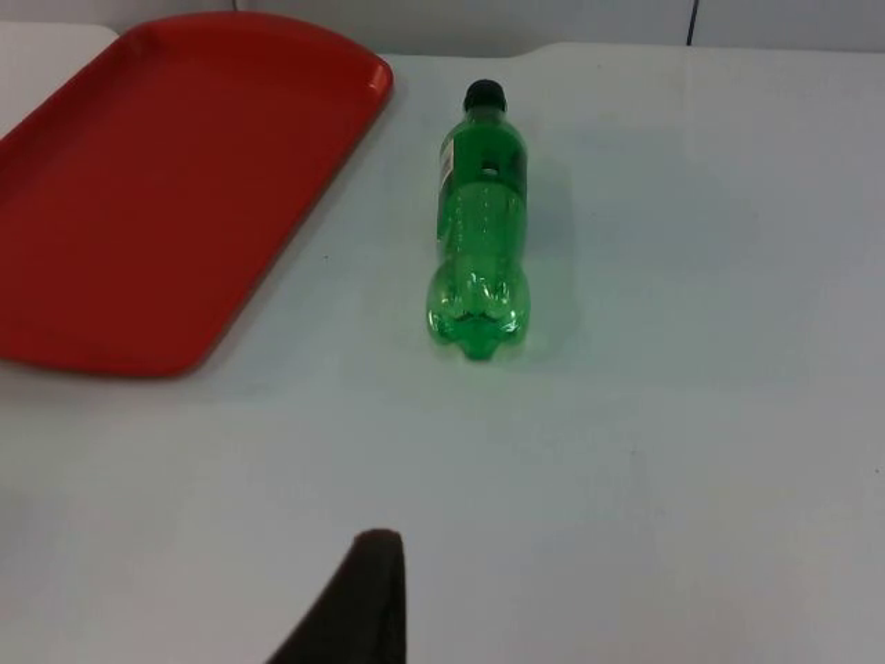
Given the bottle at pixel (477, 296) and the tray at pixel (158, 183), return the one closer to the camera.
Answer:
bottle
Edge to edge, how wide is the bottle at pixel (477, 296)? Use cm. Number only.
Answer:
5.6
